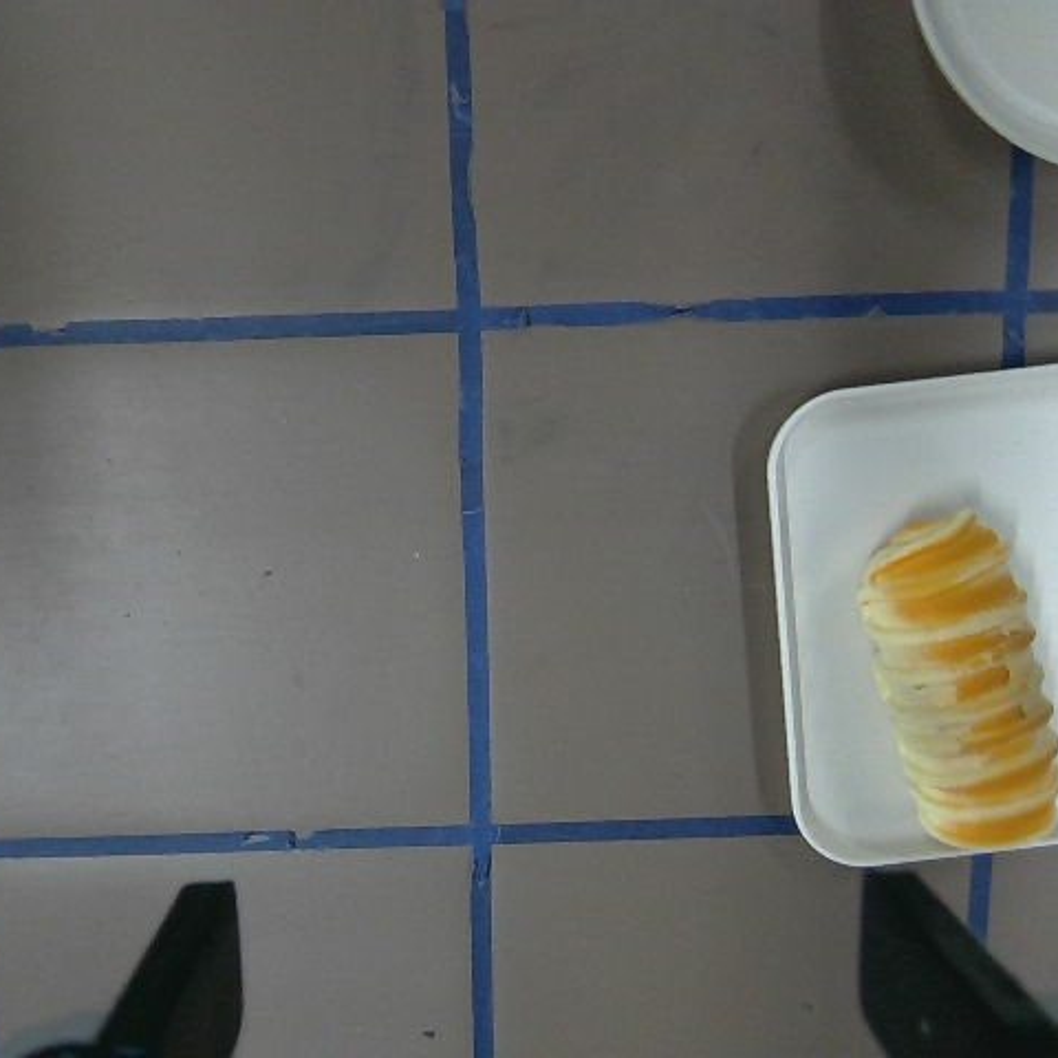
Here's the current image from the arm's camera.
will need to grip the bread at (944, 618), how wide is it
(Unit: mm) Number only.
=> 64
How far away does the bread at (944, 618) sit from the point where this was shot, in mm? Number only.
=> 423
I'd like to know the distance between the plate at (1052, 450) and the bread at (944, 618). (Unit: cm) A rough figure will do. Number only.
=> 10
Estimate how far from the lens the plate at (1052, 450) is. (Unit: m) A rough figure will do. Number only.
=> 0.45
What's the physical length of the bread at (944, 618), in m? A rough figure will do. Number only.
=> 0.14
